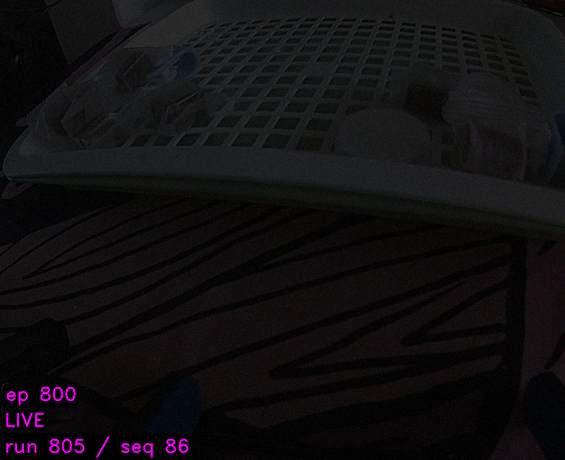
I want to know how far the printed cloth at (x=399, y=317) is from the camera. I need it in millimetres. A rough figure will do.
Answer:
122
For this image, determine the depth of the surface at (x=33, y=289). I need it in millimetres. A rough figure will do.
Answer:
161
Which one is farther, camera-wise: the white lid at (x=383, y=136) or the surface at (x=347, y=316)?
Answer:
white lid at (x=383, y=136)
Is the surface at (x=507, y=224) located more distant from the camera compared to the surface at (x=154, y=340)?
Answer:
no
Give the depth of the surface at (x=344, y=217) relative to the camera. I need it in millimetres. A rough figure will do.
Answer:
156
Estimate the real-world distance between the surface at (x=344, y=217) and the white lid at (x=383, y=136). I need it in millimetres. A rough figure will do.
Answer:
36
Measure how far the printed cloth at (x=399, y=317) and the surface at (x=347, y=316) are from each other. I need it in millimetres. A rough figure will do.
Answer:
17
